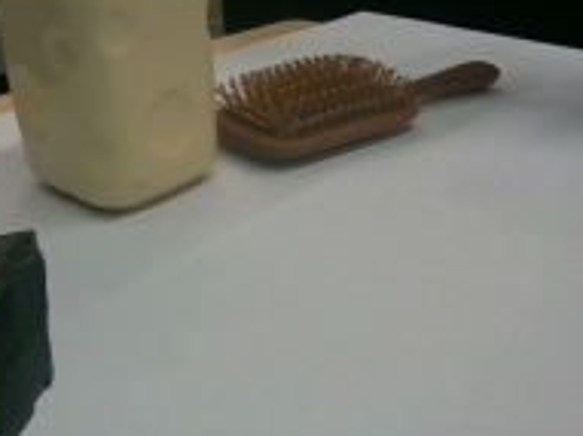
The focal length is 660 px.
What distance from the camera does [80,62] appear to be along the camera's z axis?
0.963 ft

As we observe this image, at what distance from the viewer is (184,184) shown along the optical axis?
363 millimetres

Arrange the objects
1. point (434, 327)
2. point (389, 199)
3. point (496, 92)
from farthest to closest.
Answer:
point (496, 92), point (389, 199), point (434, 327)

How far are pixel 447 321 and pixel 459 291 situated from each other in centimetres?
2.4

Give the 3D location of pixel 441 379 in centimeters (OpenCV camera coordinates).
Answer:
(5.2, 5.6, 22.8)

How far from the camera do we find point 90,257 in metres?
0.30

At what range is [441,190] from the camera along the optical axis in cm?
35.9

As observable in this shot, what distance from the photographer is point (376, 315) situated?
26.1 centimetres

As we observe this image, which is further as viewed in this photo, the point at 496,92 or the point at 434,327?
the point at 496,92

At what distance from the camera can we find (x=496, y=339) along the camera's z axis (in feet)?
0.81

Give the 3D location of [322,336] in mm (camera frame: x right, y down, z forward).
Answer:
(12, 45, 250)

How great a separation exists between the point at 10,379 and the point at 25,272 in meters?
0.01

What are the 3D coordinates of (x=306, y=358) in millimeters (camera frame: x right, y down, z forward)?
(6, 51, 239)

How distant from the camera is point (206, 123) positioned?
34.8 centimetres

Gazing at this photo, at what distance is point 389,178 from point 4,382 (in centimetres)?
30.6

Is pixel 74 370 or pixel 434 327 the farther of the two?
pixel 434 327

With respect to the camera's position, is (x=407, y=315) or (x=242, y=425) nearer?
(x=242, y=425)

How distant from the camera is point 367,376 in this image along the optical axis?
230mm

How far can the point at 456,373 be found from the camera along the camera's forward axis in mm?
231

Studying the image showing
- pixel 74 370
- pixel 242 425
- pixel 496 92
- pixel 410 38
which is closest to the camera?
pixel 242 425

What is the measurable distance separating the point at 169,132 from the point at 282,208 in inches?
2.67

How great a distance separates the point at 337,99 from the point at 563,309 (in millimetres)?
196

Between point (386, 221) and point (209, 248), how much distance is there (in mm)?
89
